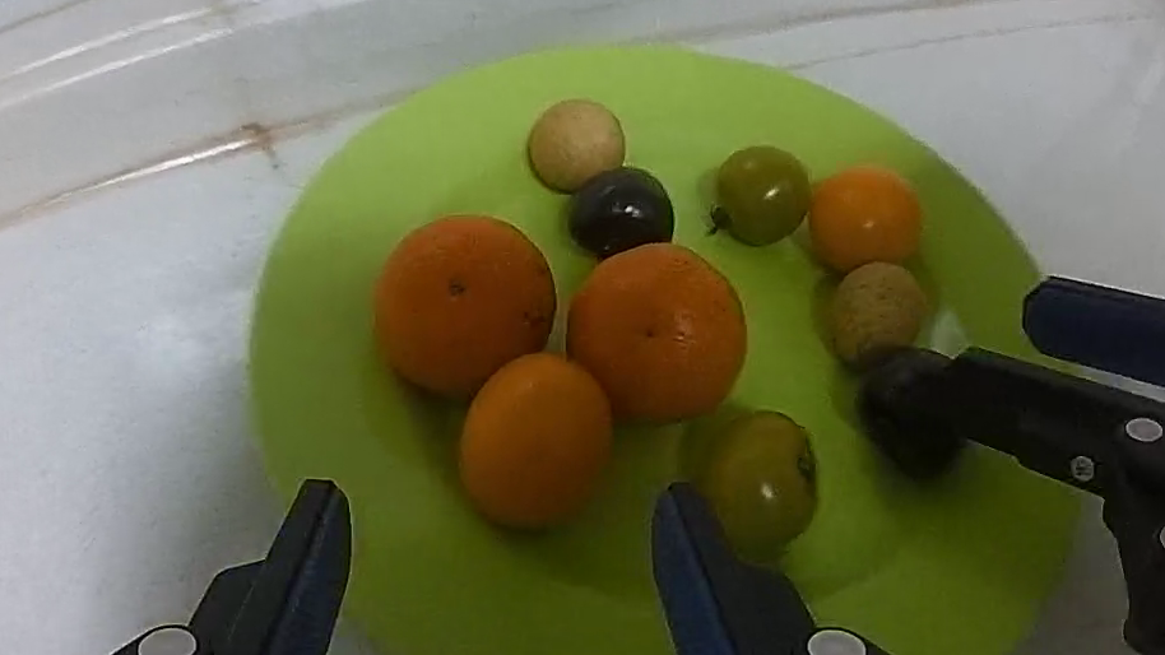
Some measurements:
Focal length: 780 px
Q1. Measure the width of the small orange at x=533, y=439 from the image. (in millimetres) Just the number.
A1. 28

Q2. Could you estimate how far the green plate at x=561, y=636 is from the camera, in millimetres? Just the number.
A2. 138

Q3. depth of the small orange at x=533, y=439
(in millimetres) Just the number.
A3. 144

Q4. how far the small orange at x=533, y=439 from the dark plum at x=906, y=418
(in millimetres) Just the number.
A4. 84

